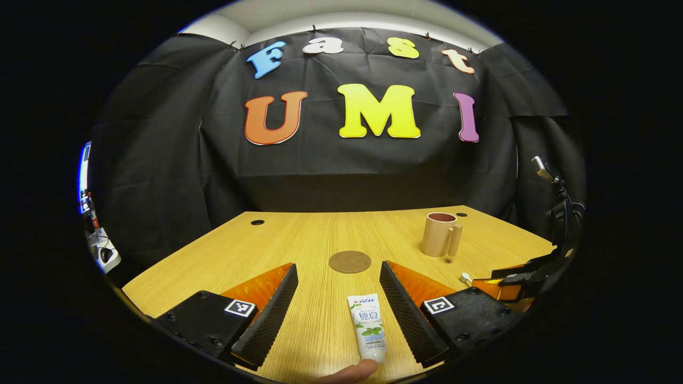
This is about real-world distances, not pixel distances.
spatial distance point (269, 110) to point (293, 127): 16.0 cm
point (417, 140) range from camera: 61.7 cm
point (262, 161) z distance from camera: 64.3 cm
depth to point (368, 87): 58.6 cm
